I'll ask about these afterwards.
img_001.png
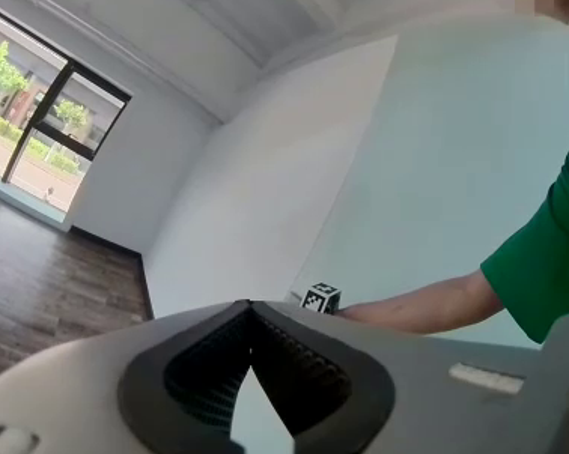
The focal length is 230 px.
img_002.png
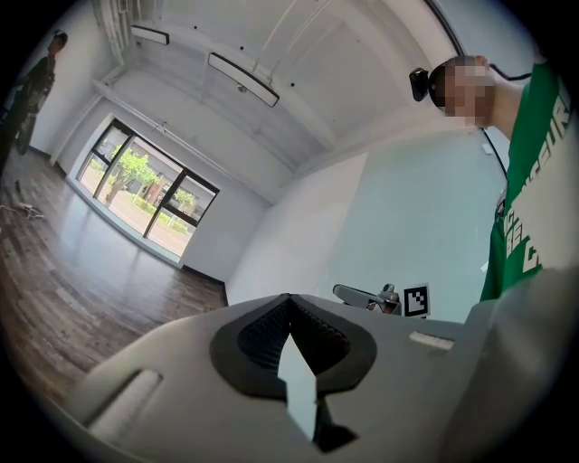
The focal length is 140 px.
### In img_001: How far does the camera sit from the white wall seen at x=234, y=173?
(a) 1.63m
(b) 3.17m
a

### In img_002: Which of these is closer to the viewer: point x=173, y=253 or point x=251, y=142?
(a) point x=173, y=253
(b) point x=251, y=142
a

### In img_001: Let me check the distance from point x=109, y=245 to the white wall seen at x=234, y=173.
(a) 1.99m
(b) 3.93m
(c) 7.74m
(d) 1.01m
a

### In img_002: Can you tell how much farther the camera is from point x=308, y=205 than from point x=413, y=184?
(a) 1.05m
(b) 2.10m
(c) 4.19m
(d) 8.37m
a

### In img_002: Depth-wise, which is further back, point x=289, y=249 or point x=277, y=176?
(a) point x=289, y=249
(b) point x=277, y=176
b

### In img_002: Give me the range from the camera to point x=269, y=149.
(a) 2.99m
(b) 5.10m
a

